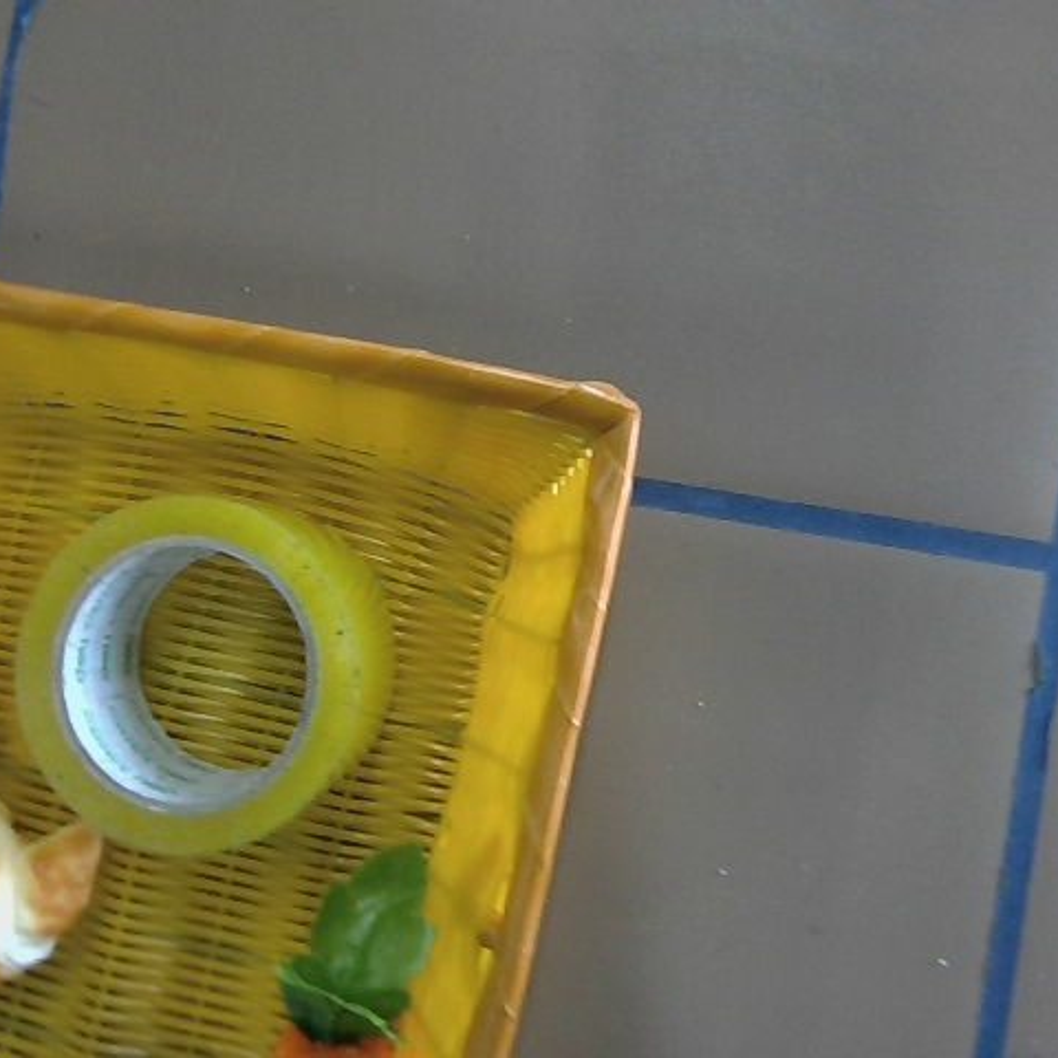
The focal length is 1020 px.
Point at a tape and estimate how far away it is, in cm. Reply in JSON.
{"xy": [157, 799], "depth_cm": 31.1}
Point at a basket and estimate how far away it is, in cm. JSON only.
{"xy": [29, 408], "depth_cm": 36.2}
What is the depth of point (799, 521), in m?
0.35
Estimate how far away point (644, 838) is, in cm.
35.3
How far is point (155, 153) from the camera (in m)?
0.38
